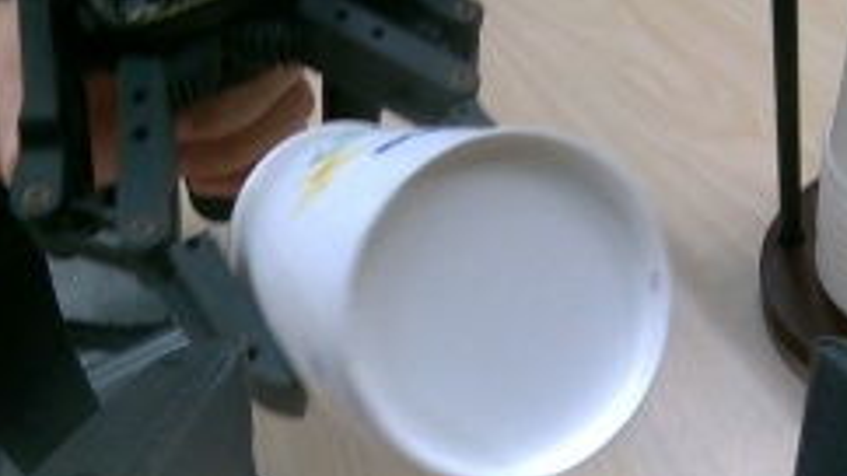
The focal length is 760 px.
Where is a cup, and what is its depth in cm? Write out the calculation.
Location: (446, 253)
Edges: (444, 473), (453, 130)
Size in the image = √((453 - 444)² + (473 - 130)²) = 343 px
Actual size ≈ 4.9 cm
Distance from the camera = focal length · actual size / size in the image = 760 · 4.9 / 343 = 10.9 cm
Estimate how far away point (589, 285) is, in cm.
11.8
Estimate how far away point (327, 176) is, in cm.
12.8
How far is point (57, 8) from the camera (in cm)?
17.0
